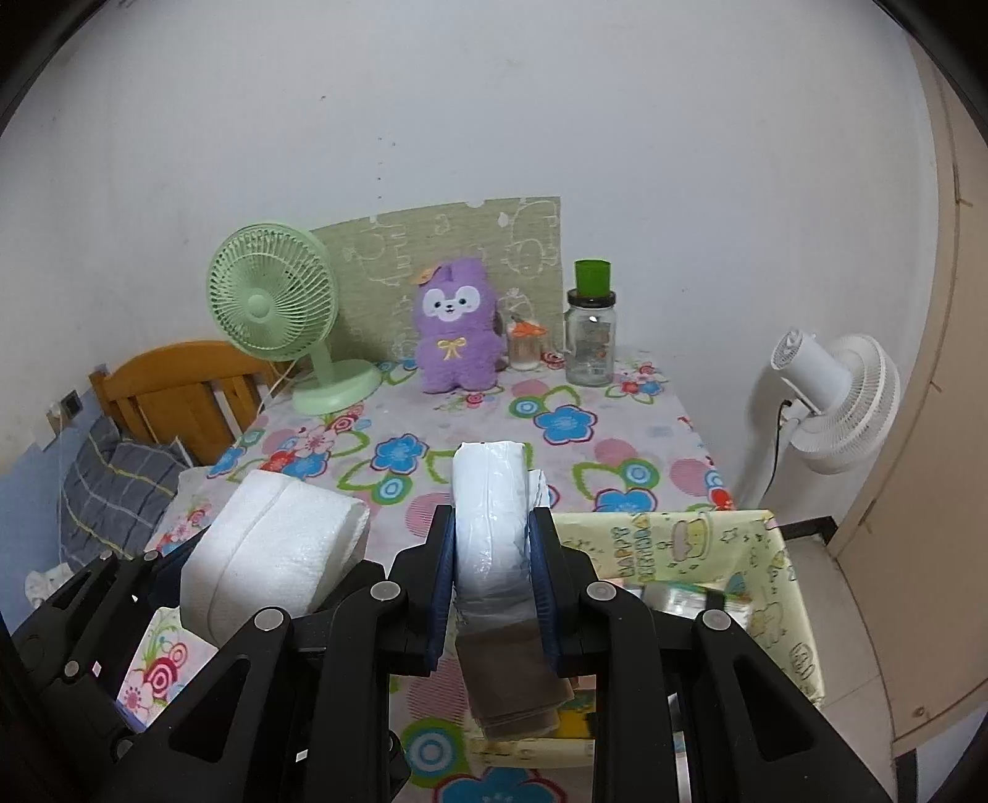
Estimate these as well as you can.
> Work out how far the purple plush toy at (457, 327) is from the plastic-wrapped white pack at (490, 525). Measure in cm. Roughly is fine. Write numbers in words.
Forty-nine centimetres.
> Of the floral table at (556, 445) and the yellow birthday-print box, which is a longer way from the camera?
The floral table.
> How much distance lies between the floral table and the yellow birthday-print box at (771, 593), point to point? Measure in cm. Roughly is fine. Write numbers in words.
Thirty-one centimetres.
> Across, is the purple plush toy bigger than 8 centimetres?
Yes.
